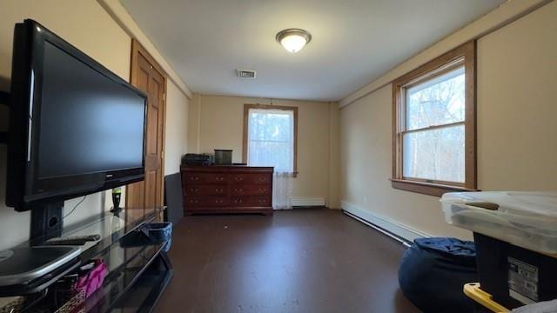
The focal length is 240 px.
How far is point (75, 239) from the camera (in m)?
1.155
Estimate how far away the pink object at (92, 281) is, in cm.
135.7
